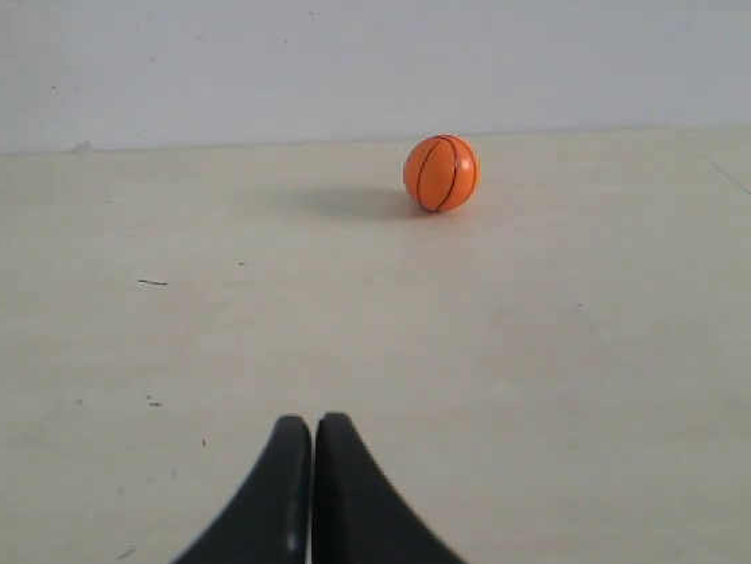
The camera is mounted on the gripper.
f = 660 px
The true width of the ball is 5.9 centimeters.
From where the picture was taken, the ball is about 51.8 centimeters away.
